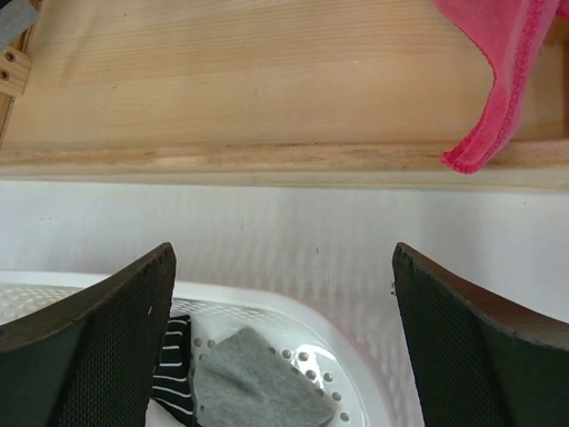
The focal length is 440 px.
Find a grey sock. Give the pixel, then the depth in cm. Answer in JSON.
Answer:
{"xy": [258, 398], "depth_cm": 28.3}

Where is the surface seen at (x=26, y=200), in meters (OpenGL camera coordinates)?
(-0.264, 0.013, -0.442)

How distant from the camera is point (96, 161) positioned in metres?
0.340

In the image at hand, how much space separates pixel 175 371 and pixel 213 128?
18.8cm

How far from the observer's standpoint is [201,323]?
12.69 inches

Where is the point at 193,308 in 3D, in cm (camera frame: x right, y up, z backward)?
(-6.1, -6.4, -29.6)

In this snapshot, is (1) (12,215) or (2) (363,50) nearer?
(2) (363,50)

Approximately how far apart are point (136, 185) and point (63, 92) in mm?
153

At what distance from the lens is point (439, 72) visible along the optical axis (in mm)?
290

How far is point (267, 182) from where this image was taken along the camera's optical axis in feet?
1.037

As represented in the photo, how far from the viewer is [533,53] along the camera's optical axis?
13.1 centimetres

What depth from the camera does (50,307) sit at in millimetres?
95

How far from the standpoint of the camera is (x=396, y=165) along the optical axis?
9.61 inches

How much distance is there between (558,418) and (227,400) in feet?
0.848

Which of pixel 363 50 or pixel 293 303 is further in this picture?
pixel 363 50

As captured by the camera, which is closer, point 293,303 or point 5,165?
point 293,303

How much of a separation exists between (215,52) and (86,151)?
13.7 centimetres

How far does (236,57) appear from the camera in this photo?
36.5cm
